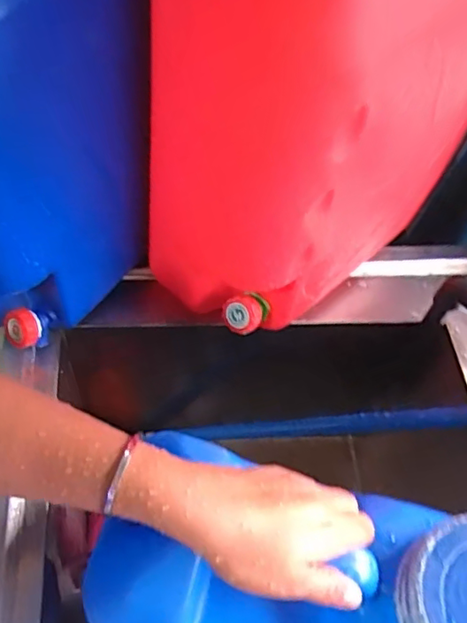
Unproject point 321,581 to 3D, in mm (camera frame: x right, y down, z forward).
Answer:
(49, 158, 343)

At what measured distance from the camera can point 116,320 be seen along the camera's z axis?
62.3 cm

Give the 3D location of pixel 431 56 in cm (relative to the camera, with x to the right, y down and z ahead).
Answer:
(12.4, -16.5, 39.1)

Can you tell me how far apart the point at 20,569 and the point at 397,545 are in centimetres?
36.9

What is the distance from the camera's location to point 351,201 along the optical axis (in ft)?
1.522

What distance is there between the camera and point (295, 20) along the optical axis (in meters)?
0.351

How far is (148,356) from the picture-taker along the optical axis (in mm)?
1040

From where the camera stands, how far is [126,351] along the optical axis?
3.372 ft

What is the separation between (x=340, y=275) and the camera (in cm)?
60.1

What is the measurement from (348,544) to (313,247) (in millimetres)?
231

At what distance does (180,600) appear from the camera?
368mm

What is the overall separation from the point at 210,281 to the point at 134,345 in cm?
51.5

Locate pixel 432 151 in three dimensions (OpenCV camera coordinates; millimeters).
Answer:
(170, -140, 531)

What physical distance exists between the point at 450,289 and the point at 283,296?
0.179 meters

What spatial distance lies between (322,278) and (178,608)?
1.061 ft

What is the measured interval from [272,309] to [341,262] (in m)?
0.080

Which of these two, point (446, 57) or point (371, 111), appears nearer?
point (371, 111)

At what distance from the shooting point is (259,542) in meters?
0.325

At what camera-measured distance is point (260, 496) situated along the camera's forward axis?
344 millimetres
